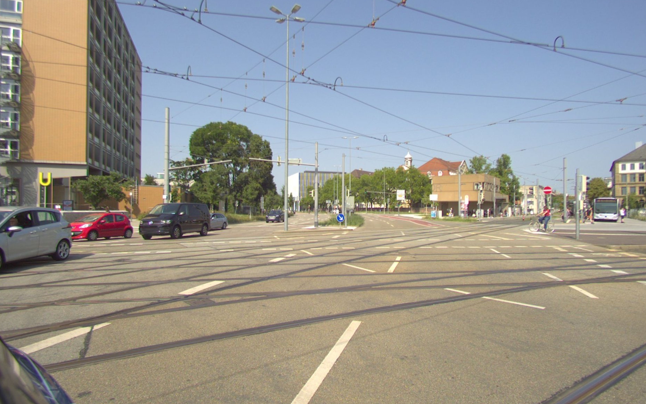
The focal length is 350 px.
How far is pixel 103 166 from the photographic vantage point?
56.8 m

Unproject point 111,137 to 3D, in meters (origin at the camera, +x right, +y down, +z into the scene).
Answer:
(-37.51, -11.04, 60.63)

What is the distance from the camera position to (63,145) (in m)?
46.2

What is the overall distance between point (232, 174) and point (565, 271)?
220 ft

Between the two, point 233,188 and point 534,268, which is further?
point 233,188

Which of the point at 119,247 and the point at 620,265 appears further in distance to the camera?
the point at 119,247

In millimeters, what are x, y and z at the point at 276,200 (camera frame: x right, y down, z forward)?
(-8367, -293, 62619)

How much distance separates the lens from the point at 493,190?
2461 inches

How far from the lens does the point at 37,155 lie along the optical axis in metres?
45.2

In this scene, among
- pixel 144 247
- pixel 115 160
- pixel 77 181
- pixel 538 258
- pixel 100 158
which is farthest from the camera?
pixel 115 160

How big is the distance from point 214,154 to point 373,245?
224 ft

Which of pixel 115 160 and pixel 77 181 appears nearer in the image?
pixel 77 181

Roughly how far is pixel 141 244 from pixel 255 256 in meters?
7.04

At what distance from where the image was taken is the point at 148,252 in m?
12.0

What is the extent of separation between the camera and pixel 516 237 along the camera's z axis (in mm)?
18263

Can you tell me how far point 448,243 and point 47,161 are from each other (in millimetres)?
52684

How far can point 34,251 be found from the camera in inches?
357

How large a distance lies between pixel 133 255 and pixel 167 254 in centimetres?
123

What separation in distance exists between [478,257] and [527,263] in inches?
57.3

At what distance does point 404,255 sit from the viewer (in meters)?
11.1

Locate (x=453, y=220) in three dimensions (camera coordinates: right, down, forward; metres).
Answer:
(15.82, 2.18, 42.48)

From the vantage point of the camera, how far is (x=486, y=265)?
9.09 m

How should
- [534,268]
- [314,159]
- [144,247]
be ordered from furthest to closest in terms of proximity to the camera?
[314,159] → [144,247] → [534,268]
